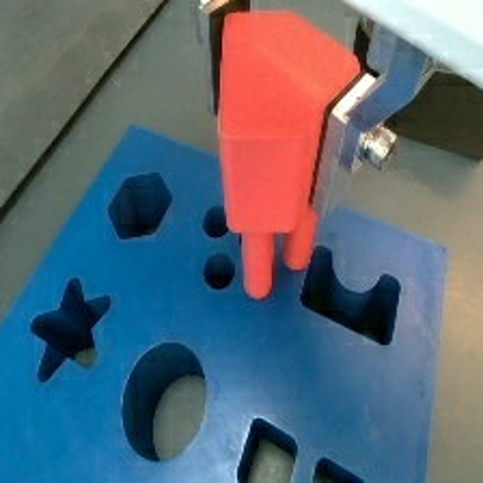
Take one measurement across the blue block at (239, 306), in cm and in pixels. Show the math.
True span ≈ 24.6 cm
Opposite edges: (14, 306), (440, 306)
Span in the image = 440 − 14 = 426 px
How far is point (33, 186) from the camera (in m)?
0.31
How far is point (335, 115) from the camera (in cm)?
11.3
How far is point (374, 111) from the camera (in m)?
0.11
